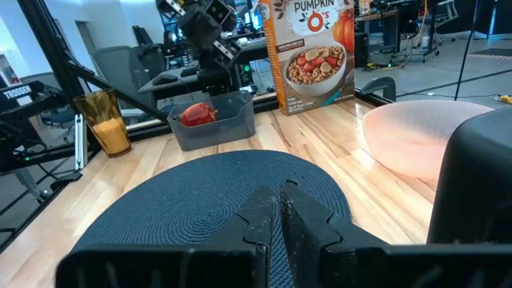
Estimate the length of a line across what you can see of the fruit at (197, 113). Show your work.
Real size: about 8.3 cm
Endpoints: (180, 118), (214, 110)
Apparent size = sqrt((214 - 180)^2 + (118 - 110)^2) = 35 px
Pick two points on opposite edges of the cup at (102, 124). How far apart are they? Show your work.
Real size: about 16.2 cm
Endpoints: (93, 93), (112, 156)
Apparent size = sqrt((112 - 93)^2 + (156 - 93)^2) = 66 px
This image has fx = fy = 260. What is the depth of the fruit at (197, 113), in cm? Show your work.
Depth = focal length * real size / apparent size = 260 * 8.3 / 35 = 61.7 cm
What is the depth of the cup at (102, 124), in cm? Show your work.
Depth = focal length * real size / apparent size = 260 * 16.2 / 66 = 63.8 cm
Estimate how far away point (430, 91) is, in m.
3.046
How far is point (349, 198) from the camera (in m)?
0.350
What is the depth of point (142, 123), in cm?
78.8
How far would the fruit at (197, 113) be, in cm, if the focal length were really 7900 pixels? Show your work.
Depth = focal length * real size / apparent size = 7900 * 8.3 / 35 = 1873.4 cm
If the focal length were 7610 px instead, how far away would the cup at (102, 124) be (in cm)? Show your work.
Depth = focal length * real size / apparent size = 7610 * 16.2 / 66 = 1867.9 cm
